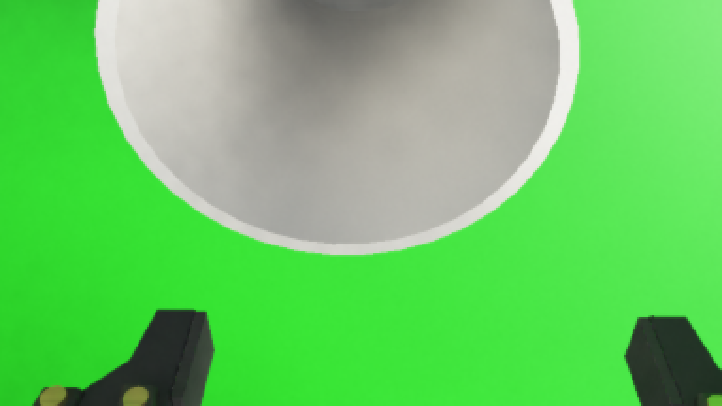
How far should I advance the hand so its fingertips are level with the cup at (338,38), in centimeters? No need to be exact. about 7cm
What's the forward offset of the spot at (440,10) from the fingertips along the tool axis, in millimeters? about 67mm
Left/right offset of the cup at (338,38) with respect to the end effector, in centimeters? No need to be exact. 2cm left
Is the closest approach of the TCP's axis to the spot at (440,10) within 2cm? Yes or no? no
